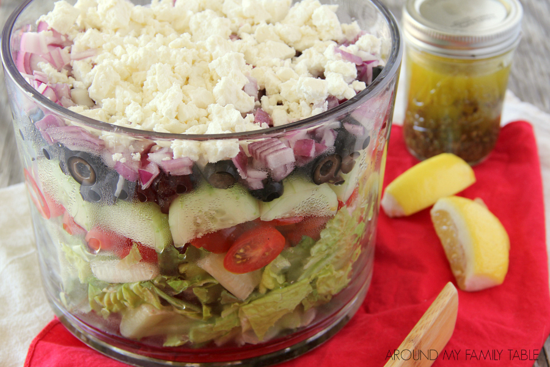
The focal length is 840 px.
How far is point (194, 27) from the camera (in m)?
0.45
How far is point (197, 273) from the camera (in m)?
0.40
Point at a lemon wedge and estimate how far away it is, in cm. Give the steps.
Location: (472, 241)
Edges: (448, 197), (493, 285)
Span in the image = sqrt((493 - 448)^2 + (285 - 197)^2) = 99 px
True span: about 6.1 cm
Depth = focal length * true span / span in the image = 840 * 6.1 / 99 = 51.8 cm
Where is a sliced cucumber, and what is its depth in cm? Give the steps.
Location: (209, 211)
Edges: (168, 222), (255, 199)
Span in the image = sqrt((255 - 168)^2 + (222 - 199)^2) = 90 px
True span: about 4.1 cm
Depth = focal length * true span / span in the image = 840 * 4.1 / 90 = 38.3 cm
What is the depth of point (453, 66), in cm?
58.5
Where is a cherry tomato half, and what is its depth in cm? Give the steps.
Location: (254, 249)
Edges: (225, 267), (280, 233)
Span in the image = sqrt((280 - 225)^2 + (267 - 233)^2) = 65 px
True span: about 3.1 cm
Depth = focal length * true span / span in the image = 840 * 3.1 / 65 = 40.1 cm
